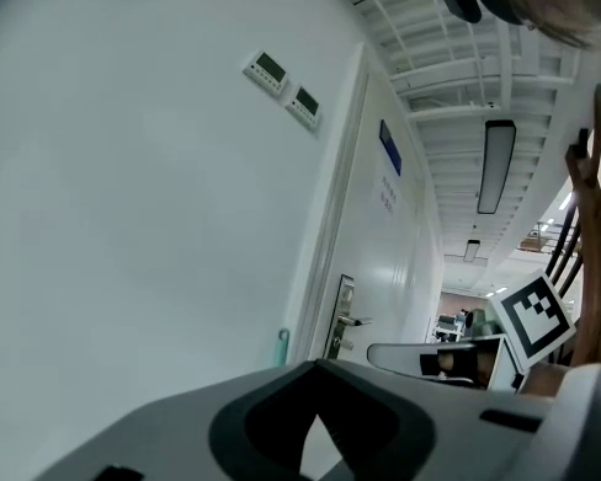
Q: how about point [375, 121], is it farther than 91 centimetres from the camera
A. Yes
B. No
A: B
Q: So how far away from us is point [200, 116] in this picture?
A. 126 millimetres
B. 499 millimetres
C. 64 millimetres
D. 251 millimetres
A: D
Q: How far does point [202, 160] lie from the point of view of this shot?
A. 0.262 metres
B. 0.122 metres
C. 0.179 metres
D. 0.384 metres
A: A
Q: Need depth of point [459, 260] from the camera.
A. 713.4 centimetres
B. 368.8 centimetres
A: B
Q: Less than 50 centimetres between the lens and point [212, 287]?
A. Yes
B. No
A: A
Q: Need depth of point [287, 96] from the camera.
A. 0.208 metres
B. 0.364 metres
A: B
